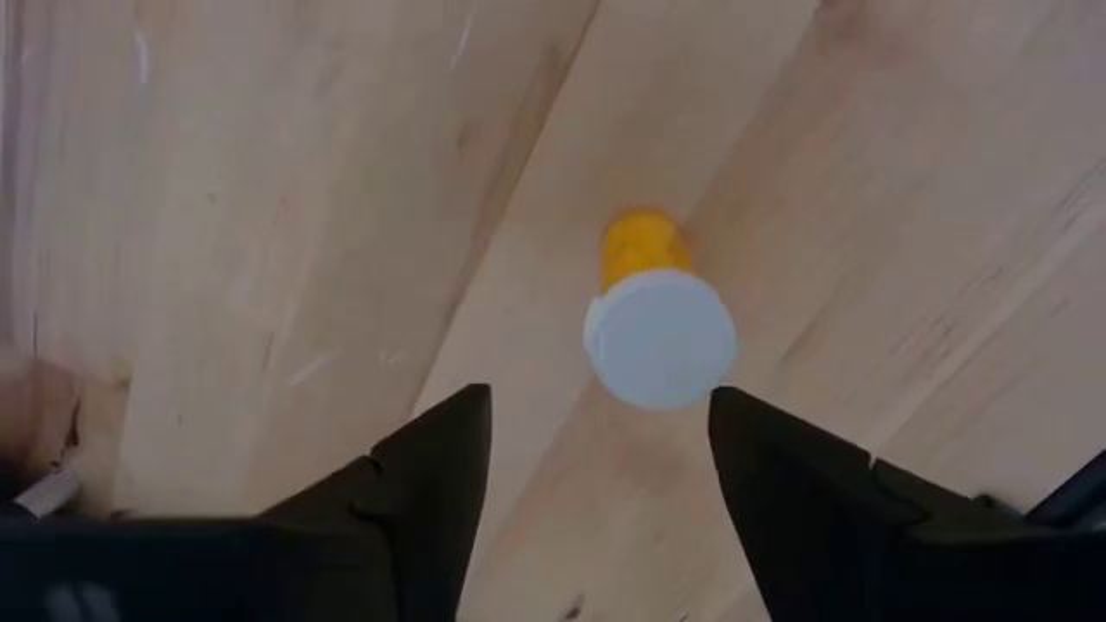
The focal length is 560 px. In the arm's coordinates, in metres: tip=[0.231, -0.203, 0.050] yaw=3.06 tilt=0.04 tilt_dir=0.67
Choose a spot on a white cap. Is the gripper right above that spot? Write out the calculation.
White cap: at (666, 377)
Spot straight below the gripper: (596, 285)
Offset right in the image ≈ 0.012 m
Offset up in the image ≈ 0.006 m (measured in the arm's xy plane; from this camera angle, the point appears below the landing spot)
Image right, in the arm's axes = (cos(yaw), sin(yaw)) = (cos(3.06), sin(3.06)) = (-0.997, 0.082)
Image up, in the arm's axes = (-sin(yaw), cos(yaw)) = (-0.082, -0.997)
Move = offset right × image right + offset up × image up = 0.012 × (-0.997, 0.082) + 0.006 × (-0.082, -0.997) = (-0.012, -0.005) m
Goal = tip + move = (0.231, -0.203) + (-0.012, -0.005) = (0.219, -0.208) m
Length of the move = √((-0.012)² + (-0.005)²) = 0.013 m
Lined up (within 0.02 m)? 0.013 < 0.02, so yes
